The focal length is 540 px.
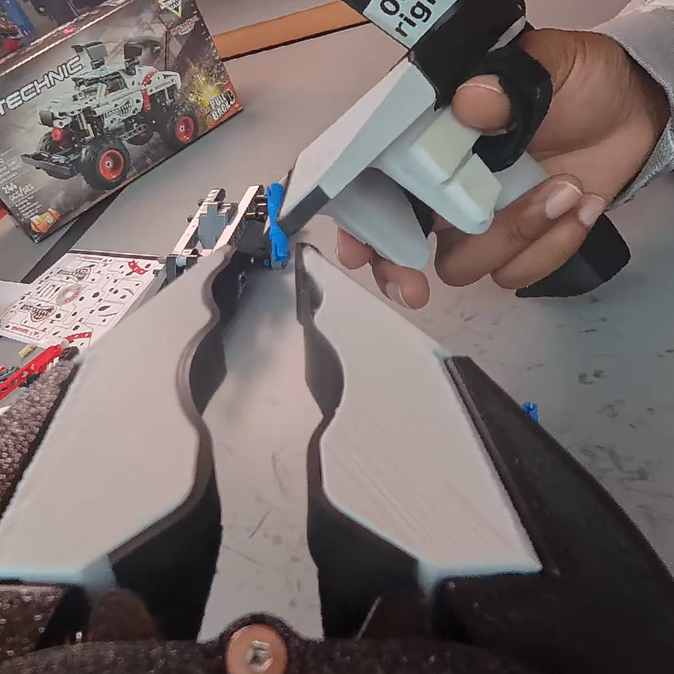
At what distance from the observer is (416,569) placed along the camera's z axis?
6.8 cm

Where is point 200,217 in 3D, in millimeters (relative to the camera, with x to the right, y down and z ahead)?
(-89, -77, 333)

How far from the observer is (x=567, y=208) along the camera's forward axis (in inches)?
8.36

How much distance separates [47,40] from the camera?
46.4 cm

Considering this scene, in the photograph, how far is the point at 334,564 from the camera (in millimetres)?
81

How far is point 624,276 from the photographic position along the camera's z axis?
276 millimetres

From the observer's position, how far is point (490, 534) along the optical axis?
7.1 centimetres

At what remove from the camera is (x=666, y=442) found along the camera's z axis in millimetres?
218

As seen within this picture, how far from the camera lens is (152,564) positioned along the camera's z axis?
6.6 centimetres

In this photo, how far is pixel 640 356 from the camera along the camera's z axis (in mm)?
246

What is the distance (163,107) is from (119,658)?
564 mm

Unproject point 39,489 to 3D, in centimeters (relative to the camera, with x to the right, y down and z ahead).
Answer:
(-4.0, 2.0, 7.0)

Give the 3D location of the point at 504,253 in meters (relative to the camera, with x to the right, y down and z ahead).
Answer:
(0.065, -0.035, 0.225)
